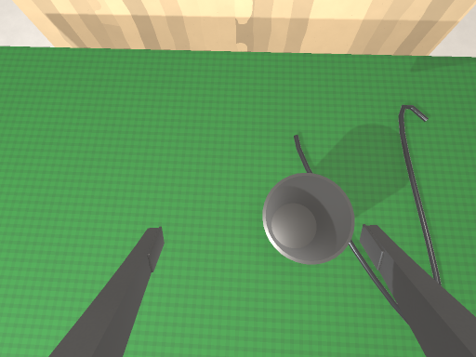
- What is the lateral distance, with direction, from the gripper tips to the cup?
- Right: 7.4 centimetres.
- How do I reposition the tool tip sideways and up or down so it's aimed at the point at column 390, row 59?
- Right: 20.6 centimetres and up: 7.0 centimetres.
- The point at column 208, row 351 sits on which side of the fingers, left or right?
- Left.
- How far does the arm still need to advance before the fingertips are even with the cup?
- 16.6 centimetres.
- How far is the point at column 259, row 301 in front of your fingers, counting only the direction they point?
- 10.8 centimetres.
